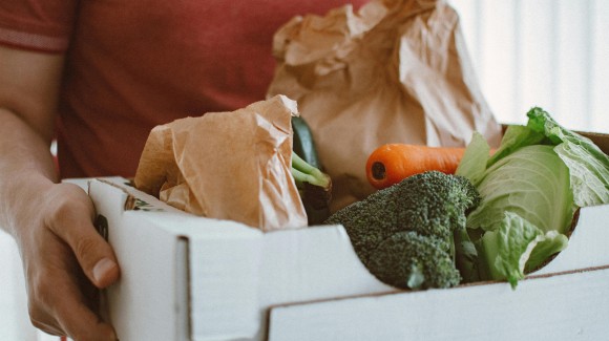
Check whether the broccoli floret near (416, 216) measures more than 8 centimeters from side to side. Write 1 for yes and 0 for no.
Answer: 1
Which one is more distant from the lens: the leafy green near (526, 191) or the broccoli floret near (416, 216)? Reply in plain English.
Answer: The leafy green is further.
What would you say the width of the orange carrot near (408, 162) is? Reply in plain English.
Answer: It measures about 3.3 centimeters.
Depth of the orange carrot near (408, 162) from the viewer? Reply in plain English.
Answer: Around 102.7 centimeters.
